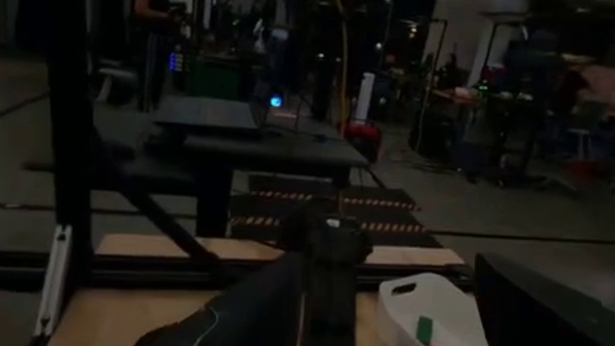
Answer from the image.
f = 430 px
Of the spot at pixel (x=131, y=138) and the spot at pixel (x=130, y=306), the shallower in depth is the spot at pixel (x=130, y=306).
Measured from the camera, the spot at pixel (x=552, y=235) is 11.2 ft away.
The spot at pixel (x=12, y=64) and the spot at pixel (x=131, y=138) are 18.1 ft apart.
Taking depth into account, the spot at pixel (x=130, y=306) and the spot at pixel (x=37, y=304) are 0.4 ft apart.
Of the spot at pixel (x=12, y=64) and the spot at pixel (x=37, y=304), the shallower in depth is the spot at pixel (x=37, y=304).
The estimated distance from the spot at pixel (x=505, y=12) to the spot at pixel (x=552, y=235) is 9.6 ft.
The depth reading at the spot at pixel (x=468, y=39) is 16.8 ft.
